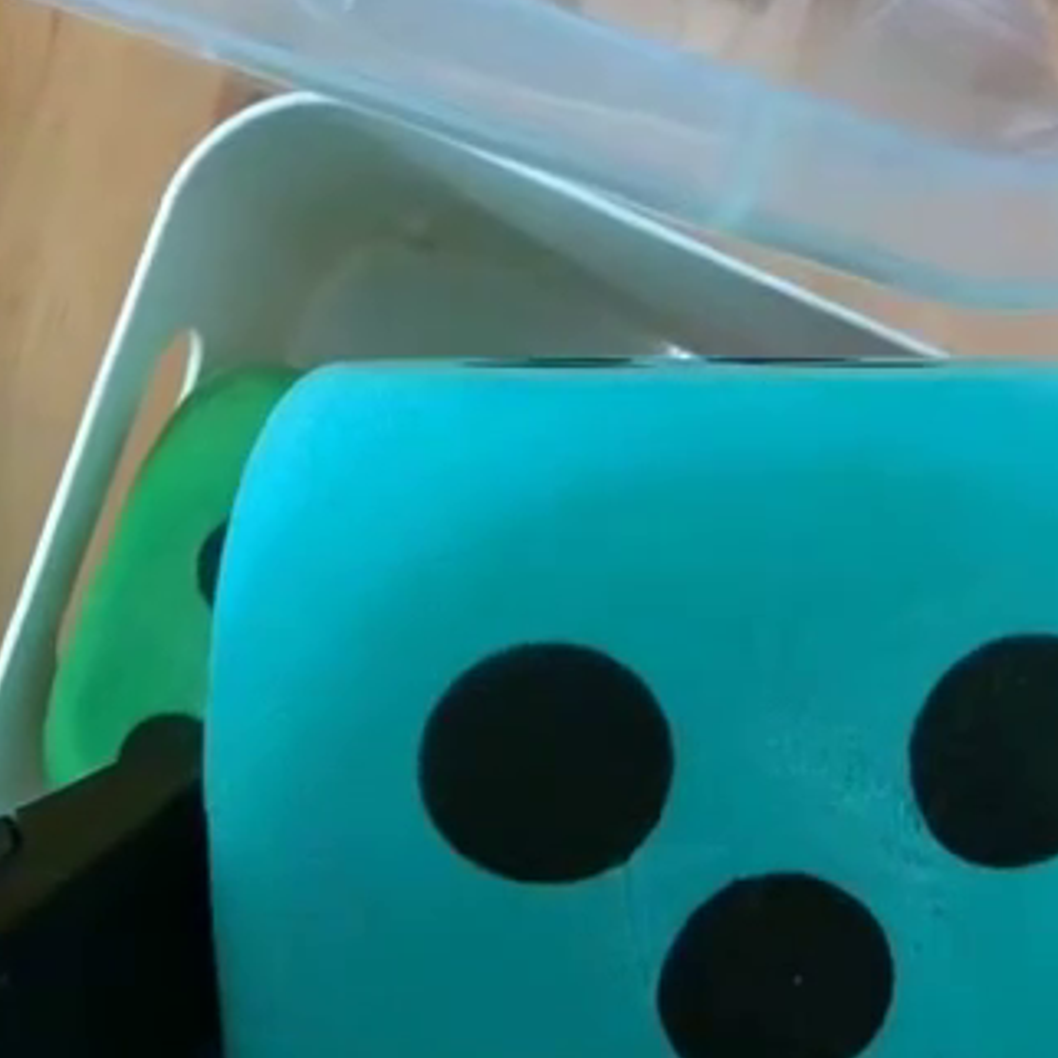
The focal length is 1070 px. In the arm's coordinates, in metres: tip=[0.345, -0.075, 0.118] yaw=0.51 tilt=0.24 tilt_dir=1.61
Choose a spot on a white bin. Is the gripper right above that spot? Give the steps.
White bin: pixel (215, 231)
Spot straight below the gripper: (715, 720)
Gap right in the image ~ -0.064 m
Gap up in the image ~ 0.058 m
Image right, in the arm's axes = (cos(yaw), sin(yaw)) = (cos(0.51), sin(0.51)) = (0.873, 0.488)
Image up, in the arm's axes = (-sin(yaw), cos(yaw)) = (-0.488, 0.873)
Move = gap right * image right + gap up * image up = -0.064 * (0.873, 0.488) + 0.058 * (-0.488, 0.873) = (-0.084, 0.019) m
Target = tip + move = (0.345, -0.075) + (-0.084, 0.019) = (0.261, -0.056) m
Length of the move = sqrt((-0.084)**2 + 0.019**2) = 0.086 m
Lined up (within 0.02 m)? 0.086 >= 0.02, so no
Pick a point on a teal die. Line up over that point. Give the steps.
Teal die: pixel (750, 757)
Spot straight below the gripper: (715, 720)
Gap right in the image ~ -0.005 m (measured in the arm's xy plane; from this camera angle, the point appears right of the landing spot)
Gap up in the image ~ 0.010 m (measured in the arm's xy plane; from this camera angle, the point appears below the landing spot)
Image right, in the arm's axes = (cos(yaw), sin(yaw)) = (cos(0.51), sin(0.51)) = (0.873, 0.488)
Image up, in the arm's axes = (-sin(yaw), cos(yaw)) = (-0.488, 0.873)
Move = gap right * image right + gap up * image up = -0.005 * (0.873, 0.488) + 0.010 * (-0.488, 0.873) = (-0.009, 0.006) m
Target = tip + move = (0.345, -0.075) + (-0.009, 0.006) = (0.336, -0.069) m
Length of the move = sqrt((-0.009)**2 + 0.006**2) = 0.011 m
Already lined up (within 0.02 m)? 0.011 < 0.02, so yes
